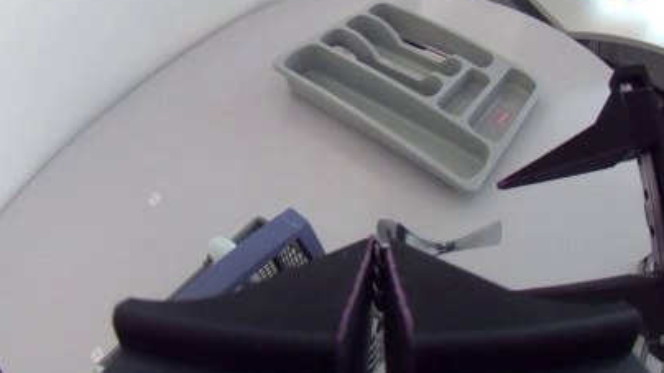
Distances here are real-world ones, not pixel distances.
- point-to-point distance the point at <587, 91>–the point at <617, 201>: 257 millimeters
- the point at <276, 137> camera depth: 546 millimeters
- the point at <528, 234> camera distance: 423 millimeters
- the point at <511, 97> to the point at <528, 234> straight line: 259 millimeters
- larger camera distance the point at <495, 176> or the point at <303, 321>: the point at <495, 176>
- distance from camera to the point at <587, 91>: 570 millimeters
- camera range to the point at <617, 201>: 433 millimeters
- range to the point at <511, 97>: 561 millimeters
